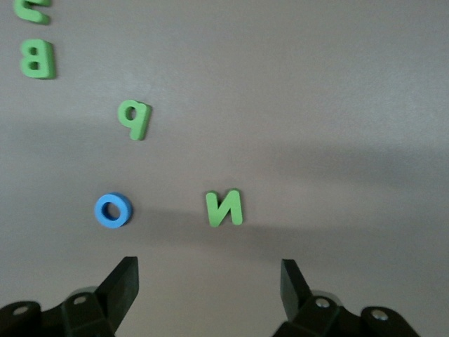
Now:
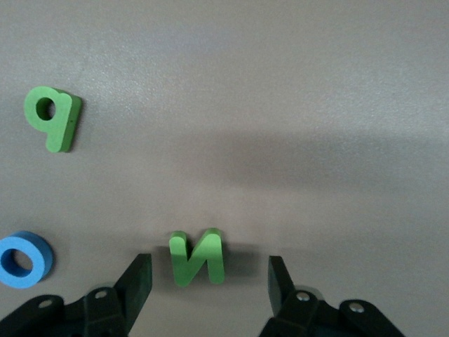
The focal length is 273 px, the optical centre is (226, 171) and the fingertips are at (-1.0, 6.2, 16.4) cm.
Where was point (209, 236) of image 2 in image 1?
[232, 192]
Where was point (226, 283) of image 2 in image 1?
[244, 225]
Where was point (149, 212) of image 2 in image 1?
[192, 179]
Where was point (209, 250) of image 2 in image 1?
[232, 202]
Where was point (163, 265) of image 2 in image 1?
[202, 213]
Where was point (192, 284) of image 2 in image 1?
[221, 225]
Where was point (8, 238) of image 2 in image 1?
[106, 195]
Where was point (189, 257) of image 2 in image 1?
[218, 207]
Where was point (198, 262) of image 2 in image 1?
[225, 209]
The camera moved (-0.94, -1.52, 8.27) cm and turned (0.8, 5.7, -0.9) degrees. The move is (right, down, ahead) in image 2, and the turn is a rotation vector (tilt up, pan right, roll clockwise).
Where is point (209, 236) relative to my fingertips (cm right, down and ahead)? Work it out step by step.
Same point in image 1: (232, 192)
Lens distortion: small
Corrected for the turn = (232, 192) rotated by (-0.8, -5.7, 0.9) degrees = (204, 196)
Parallax in y = 196 - 236 = -40 px
Pixels from centre = 196 - 171 = 25 px
Depth = (focal length × move down - pixels from centre × move ahead) / parallax = (273 × (-1.52) - 25 × 8.27) / (-40) = (-414.96 - 206.75) / (-40) = -621.71 / (-40) = 15.5 cm
Right of the camera = (x - centre x) × depth / focal length = (209 - 226) × 15.5 / 273 = -1.0 cm
Down from the camera = (y - centre y) × depth / focal length = (236 - 171) × 15.5 / 273 = 3.7 cm
Offset = (right, down, depth) - fingertips = (-1.0, 3.7, 15.5) - (-1.0, 6.2, 16.4) = (0.0, -2.5, -0.9) cm
Would closing now pinch that exact spot? no
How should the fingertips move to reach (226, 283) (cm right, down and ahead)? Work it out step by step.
Same point in image 1: (244, 225)
Lens distortion: small
Corrected for the turn = (244, 225) rotated by (-0.8, -5.7, 0.9) degrees = (216, 229)
Parallax in y = 229 - 283 = -54 px
Pixels from centre = 229 - 171 = 58 px
Depth = (focal length × move down - pixels from centre × move ahead) / parallax = (273 × (-1.52) - 58 × 8.27) / (-54) = (-414.96 - 479.66) / (-54) = -894.62 / (-54) = 16.6 cm
Right of the camera = (x - centre x) × depth / focal length = (226 - 226) × 16.6 / 273 = 0.0 cm
Down from the camera = (y - centre y) × depth / focal length = (283 - 171) × 16.6 / 273 = 6.8 cm
Offset = (right, down, depth) - fingertips = (0.0, 6.8, 16.6) - (-1.0, 6.2, 16.4) = (1.0, 0.6, 0.2) cm
Would closing now pinch that exact spot? yes
